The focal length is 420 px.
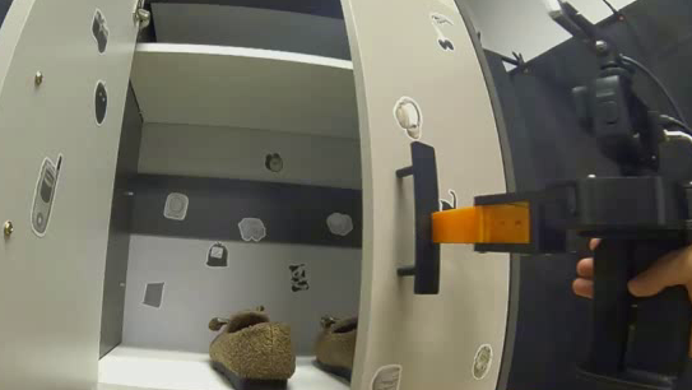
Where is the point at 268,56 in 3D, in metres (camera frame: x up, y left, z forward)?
(0.220, 0.094, 0.537)

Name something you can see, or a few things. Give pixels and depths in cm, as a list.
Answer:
- grey shoe cabinet (254, 88): 62.1 cm

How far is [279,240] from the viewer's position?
0.760 metres

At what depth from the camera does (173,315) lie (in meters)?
0.653

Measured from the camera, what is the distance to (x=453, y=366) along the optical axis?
42.1cm

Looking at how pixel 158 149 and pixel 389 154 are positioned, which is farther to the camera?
pixel 158 149

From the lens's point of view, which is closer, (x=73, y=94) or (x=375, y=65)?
(x=73, y=94)

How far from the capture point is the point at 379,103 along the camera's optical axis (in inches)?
16.52

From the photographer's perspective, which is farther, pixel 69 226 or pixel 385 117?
pixel 385 117

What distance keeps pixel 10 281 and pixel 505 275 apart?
0.529m

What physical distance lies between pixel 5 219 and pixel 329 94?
558 millimetres

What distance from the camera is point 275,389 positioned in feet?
1.397

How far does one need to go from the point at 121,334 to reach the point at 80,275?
38.8 centimetres

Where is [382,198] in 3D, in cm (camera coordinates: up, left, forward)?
(-0.3, -3.6, 39.1)

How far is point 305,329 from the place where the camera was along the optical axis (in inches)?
29.30

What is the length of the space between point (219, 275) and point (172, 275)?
0.087m

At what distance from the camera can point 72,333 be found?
0.893 feet

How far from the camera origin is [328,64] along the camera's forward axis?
0.567m
